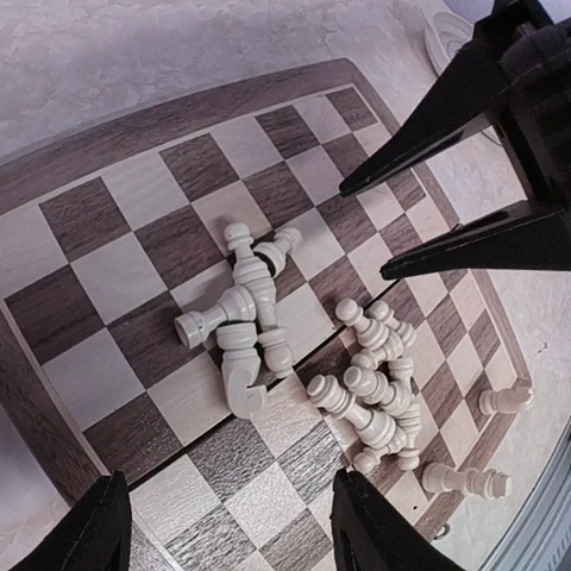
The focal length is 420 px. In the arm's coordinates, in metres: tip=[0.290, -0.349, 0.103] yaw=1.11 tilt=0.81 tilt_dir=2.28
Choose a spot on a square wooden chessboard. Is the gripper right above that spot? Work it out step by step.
Square wooden chessboard: at (74, 255)
Going straight down, the gripper lands at: (162, 459)
Error right in the picture ≈ -0.039 m
Error up in the picture ≈ 0.081 m
Picture right, in the arm's axes = (cos(yaw), sin(yaw)) = (cos(1.11), sin(1.11)) = (0.445, 0.896)
Picture up, in the arm's axes = (-sin(yaw), cos(yaw)) = (-0.896, 0.445)
Move = error right × picture right + error up × picture up = -0.039 × (0.445, 0.896) + 0.081 × (-0.896, 0.445) = (-0.090, 0.001) m
Goal = tip + move = (0.290, -0.349) + (-0.090, 0.001) = (0.200, -0.348) m
Distance to move = √((-0.090)² + 0.001²) = 0.090 m
Lined up (within 0.02 m)? 0.090 ≥ 0.02, so no
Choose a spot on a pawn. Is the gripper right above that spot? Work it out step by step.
Pawn: at (507, 401)
Going straight down, the gripper lands at: (162, 459)
Error right in the picture ≈ 0.204 m
Error up in the picture ≈ 0.010 m
Picture right, in the arm's axes = (cos(yaw), sin(yaw)) = (cos(1.11), sin(1.11)) = (0.445, 0.896)
Picture up, in the arm's axes = (-sin(yaw), cos(yaw)) = (-0.896, 0.445)
Move = error right × picture right + error up × picture up = 0.204 × (0.445, 0.896) + 0.010 × (-0.896, 0.445) = (0.082, 0.187) m
Goal = tip + move = (0.290, -0.349) + (0.082, 0.187) = (0.372, -0.162) m
Distance to move = √(0.082² + 0.187²) = 0.204 m
Lined up (within 0.02 m)? 0.204 ≥ 0.02, so no
